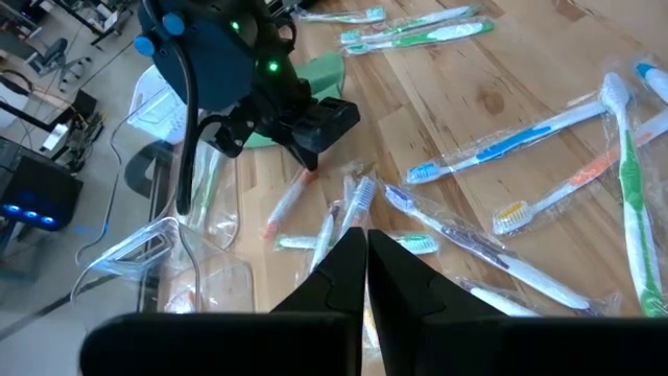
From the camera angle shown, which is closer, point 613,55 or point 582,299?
point 582,299

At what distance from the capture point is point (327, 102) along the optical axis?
0.306m

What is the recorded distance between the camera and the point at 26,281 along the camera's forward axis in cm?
280.9

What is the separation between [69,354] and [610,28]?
2772 millimetres

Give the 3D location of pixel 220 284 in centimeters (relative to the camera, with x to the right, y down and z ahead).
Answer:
(-13.7, 11.1, 40.1)

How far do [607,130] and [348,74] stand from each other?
0.299 meters

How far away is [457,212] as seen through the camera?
0.288 meters

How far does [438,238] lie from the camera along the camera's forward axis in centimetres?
28.5

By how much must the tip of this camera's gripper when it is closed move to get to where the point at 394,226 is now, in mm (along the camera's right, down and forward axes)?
(43, 13, 204)

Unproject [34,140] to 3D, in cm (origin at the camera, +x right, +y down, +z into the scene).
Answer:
(-318.1, -53.2, 353.0)

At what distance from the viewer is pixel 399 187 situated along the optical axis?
1.074 feet

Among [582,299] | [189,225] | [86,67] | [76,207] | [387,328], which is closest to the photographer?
[387,328]

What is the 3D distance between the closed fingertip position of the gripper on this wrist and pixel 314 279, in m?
0.040

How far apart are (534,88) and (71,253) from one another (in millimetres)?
3312

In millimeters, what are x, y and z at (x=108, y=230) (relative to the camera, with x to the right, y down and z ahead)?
(-1693, 292, 2486)

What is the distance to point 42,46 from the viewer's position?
15.224 ft

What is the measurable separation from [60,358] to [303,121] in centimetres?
264.4

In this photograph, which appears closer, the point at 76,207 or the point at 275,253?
the point at 275,253

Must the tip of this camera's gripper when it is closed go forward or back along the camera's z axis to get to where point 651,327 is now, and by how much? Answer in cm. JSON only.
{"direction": "back", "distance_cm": 7.5}

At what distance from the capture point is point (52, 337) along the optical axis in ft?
7.232

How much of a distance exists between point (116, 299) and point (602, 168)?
2448mm

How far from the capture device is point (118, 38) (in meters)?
4.690

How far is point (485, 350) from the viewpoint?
38 millimetres

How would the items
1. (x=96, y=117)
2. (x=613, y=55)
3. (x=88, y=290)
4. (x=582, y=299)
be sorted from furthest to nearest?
(x=96, y=117) → (x=88, y=290) → (x=613, y=55) → (x=582, y=299)

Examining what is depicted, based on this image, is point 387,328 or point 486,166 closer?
point 387,328

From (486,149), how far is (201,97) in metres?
0.238

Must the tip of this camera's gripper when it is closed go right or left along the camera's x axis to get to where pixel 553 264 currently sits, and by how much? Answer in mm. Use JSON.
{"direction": "right", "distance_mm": 142}
